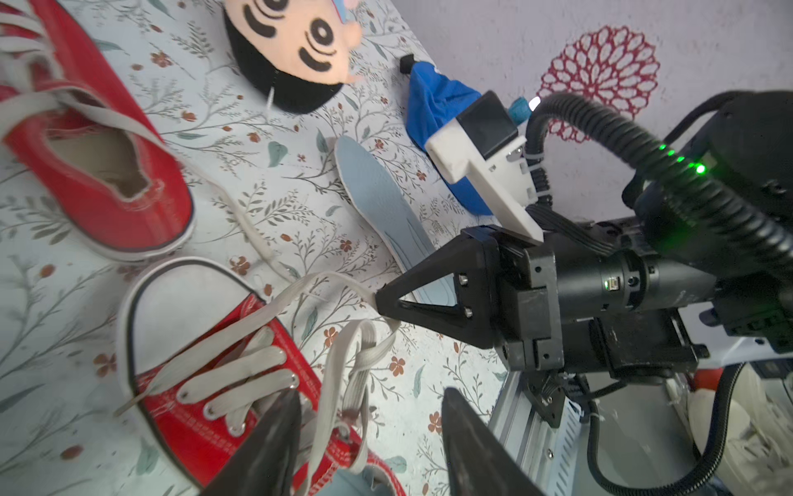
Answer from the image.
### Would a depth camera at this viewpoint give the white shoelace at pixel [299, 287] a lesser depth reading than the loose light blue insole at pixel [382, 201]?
yes

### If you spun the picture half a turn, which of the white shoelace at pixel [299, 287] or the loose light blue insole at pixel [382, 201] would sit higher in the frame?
the white shoelace

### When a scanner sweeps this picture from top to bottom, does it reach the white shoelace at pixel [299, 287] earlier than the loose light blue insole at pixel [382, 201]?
no

